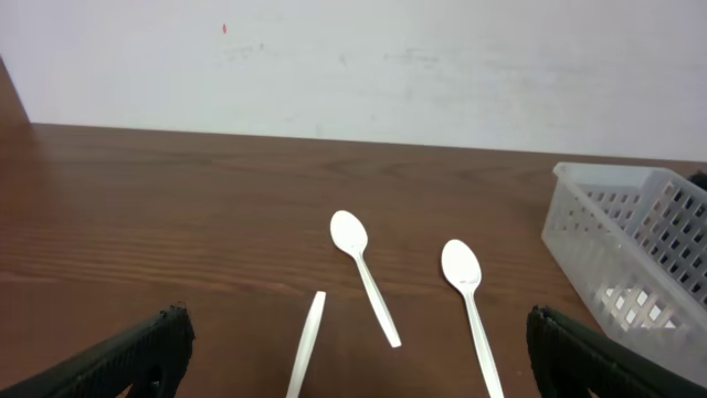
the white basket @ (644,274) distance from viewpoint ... 0.25 metres
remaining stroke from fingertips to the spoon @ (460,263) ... 0.22 metres
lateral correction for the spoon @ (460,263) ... right
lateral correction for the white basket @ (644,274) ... right
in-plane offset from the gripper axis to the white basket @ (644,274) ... right: 0.20 metres, down: 0.09 metres
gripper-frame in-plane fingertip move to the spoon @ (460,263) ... right: 0.10 metres, down: 0.14 metres
